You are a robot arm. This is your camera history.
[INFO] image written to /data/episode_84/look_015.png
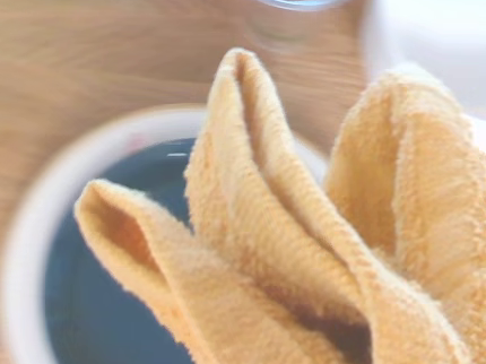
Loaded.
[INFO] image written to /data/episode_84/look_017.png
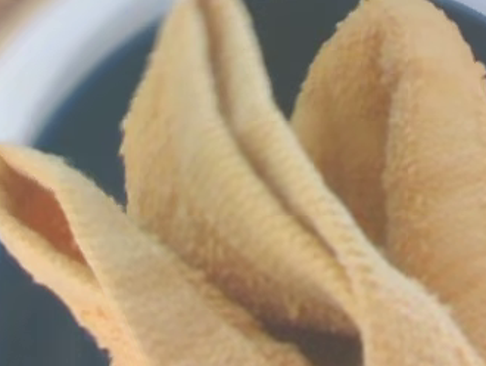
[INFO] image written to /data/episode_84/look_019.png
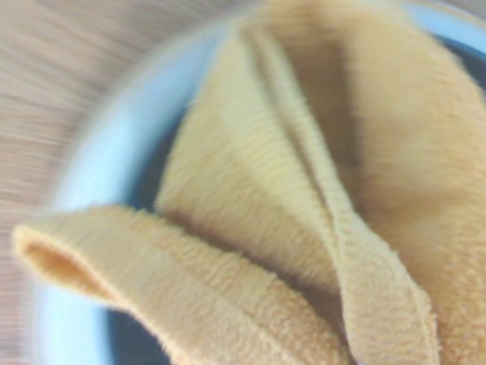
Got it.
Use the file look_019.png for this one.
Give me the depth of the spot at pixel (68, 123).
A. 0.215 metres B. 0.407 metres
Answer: A. 0.215 metres
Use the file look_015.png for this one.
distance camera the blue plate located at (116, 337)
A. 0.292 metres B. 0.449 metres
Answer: B. 0.449 metres
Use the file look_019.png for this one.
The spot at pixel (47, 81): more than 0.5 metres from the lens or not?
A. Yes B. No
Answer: B. No
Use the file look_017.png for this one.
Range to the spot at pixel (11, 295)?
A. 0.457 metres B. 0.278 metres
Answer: B. 0.278 metres
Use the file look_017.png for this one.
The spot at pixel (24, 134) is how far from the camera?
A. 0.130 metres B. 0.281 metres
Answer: B. 0.281 metres
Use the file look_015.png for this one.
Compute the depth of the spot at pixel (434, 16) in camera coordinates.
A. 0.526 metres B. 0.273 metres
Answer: A. 0.526 metres
